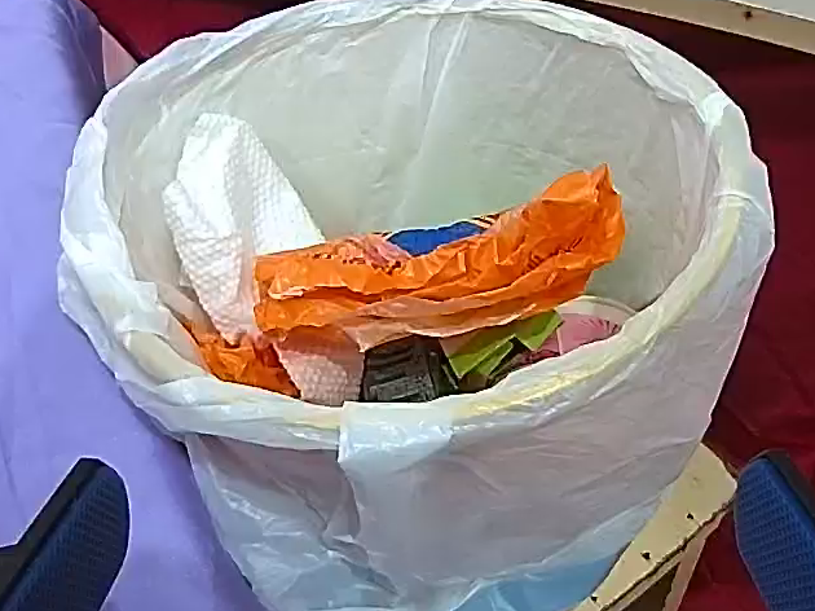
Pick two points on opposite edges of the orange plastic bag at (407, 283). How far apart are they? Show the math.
Physical size: about 13.3 cm
Opposite edges: (256, 324), (623, 225)
Size in the image = sqrt((623 - 256)^2 + (324 - 225)^2) = 380 px
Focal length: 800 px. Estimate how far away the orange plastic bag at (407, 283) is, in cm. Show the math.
Distance from the camera = focal length * physical size / size in the image = 800 * 13.3 / 380 = 28.0 cm
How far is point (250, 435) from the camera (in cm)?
20.7
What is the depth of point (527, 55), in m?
0.373
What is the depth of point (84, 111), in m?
0.418
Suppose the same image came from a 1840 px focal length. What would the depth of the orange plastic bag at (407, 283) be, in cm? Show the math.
Distance from the camera = focal length * physical size / size in the image = 1840 * 13.3 / 380 = 64.4 cm
